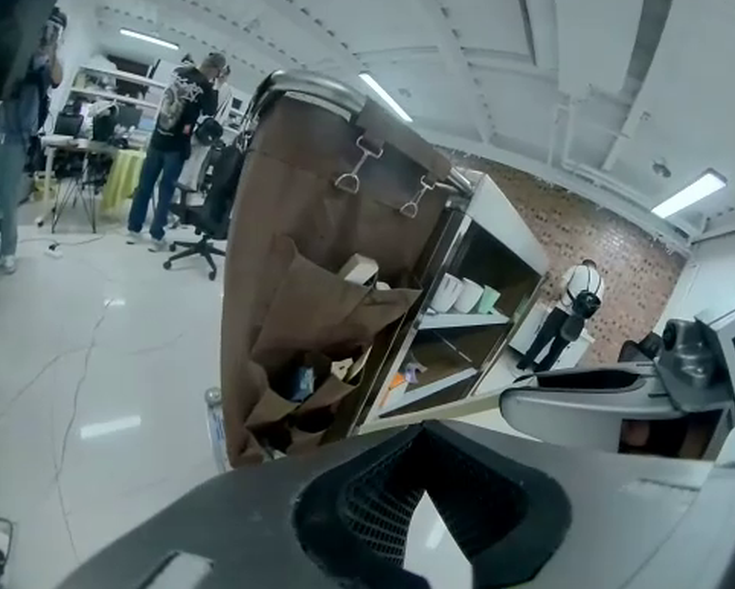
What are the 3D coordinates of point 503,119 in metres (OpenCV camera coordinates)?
(1.638, -2.283, 2.192)

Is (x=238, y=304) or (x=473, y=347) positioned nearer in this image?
(x=238, y=304)

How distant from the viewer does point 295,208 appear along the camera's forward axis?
24.7cm

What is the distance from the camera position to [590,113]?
1.197 metres

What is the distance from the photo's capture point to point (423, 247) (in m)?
0.386

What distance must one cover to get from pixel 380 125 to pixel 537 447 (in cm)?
28.1

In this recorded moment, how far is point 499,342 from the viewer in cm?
93.7

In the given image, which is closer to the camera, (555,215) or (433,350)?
(433,350)

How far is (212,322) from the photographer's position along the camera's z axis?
53.95 inches

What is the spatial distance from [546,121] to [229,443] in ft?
11.309

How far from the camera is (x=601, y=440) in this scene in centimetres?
6.8

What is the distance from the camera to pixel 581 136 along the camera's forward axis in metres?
1.540

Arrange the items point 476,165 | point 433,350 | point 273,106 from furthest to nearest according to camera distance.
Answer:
point 476,165 > point 433,350 > point 273,106

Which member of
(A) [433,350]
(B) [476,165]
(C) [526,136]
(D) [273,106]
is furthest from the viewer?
(B) [476,165]

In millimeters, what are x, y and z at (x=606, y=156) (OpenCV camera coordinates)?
(2600, -1633, 1509)

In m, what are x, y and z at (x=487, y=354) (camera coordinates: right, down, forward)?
(0.558, 0.289, 0.967)

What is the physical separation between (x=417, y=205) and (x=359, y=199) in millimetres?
89

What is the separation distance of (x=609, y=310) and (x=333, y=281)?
3660mm

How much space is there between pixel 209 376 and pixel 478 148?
4.005 metres

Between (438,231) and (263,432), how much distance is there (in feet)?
1.731

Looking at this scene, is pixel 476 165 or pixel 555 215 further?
pixel 476 165

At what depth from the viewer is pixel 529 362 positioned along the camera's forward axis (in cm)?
218.4

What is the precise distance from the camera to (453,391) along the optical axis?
41.14 inches
